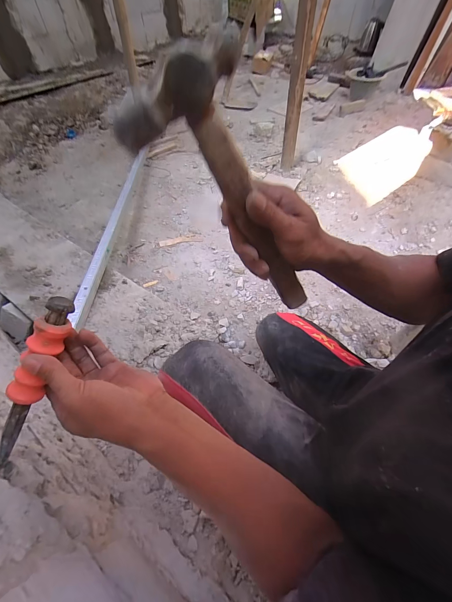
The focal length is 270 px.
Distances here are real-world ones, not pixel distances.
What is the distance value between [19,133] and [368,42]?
254.3 cm

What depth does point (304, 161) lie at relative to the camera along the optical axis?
1441 millimetres

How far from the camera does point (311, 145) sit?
1563 millimetres

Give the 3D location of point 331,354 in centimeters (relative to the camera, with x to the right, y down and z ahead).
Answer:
(22.0, 11.3, 57.1)

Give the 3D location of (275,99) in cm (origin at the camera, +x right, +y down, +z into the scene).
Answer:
(35.3, -144.6, 195.0)

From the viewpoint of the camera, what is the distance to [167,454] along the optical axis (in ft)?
0.81

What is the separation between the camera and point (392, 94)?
1859mm

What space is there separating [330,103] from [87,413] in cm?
232.7

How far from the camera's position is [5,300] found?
830mm

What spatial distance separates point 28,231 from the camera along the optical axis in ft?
3.46

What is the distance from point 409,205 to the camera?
1.25 m

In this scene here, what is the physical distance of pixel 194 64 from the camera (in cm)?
17.5

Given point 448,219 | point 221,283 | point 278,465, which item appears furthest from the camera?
point 448,219

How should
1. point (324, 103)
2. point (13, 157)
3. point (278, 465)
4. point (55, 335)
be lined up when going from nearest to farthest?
point (55, 335) < point (278, 465) < point (13, 157) < point (324, 103)

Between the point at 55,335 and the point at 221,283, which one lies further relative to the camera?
the point at 221,283

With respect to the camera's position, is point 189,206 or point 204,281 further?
point 189,206

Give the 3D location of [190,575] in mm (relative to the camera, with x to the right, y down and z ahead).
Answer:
(-59, 459, 455)

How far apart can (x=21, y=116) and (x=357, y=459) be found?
2626 mm

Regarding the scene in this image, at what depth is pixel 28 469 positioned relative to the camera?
0.33 metres

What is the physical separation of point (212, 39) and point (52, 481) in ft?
1.70

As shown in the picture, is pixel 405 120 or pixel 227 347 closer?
pixel 227 347

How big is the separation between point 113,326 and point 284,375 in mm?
497

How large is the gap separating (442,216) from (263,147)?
0.96 meters
